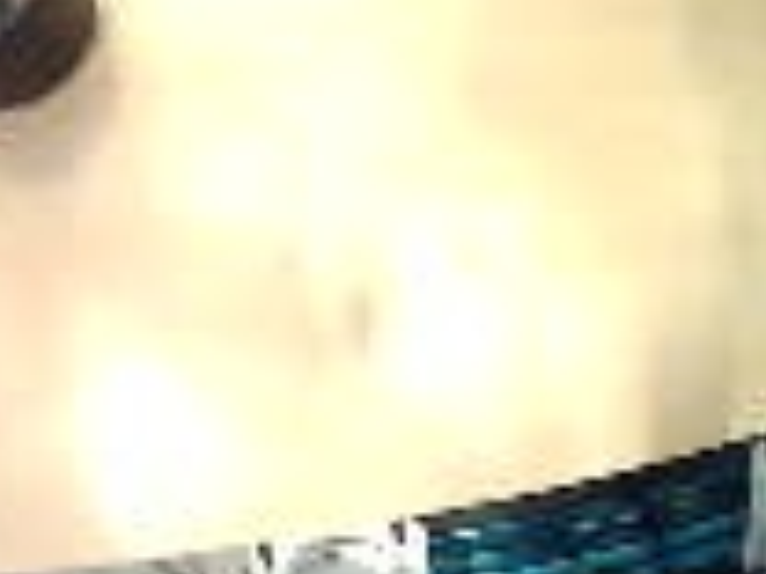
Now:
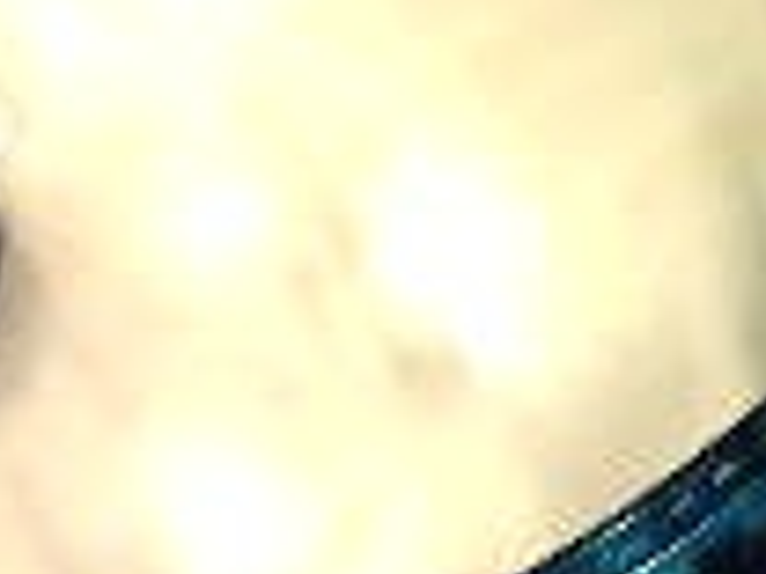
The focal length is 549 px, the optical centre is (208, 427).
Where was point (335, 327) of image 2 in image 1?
[350, 234]
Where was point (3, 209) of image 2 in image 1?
[110, 16]
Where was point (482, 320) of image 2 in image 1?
[473, 280]
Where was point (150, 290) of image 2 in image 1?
[205, 139]
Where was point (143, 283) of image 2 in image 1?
[201, 131]
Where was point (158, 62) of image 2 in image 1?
out of view
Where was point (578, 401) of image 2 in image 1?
[526, 383]
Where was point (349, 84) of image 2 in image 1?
[443, 48]
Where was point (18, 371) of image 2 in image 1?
[51, 165]
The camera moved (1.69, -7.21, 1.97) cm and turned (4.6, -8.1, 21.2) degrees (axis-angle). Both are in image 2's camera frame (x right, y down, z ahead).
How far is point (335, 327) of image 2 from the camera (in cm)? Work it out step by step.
Same point in image 1: (350, 234)
Lens distortion: too large to triangulate
Depth by eye ≈ 31.1 cm
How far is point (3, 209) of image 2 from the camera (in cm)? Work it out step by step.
Same point in image 1: (110, 16)
Lens distortion: too large to triangulate
Depth by eye ≈ 33.2 cm
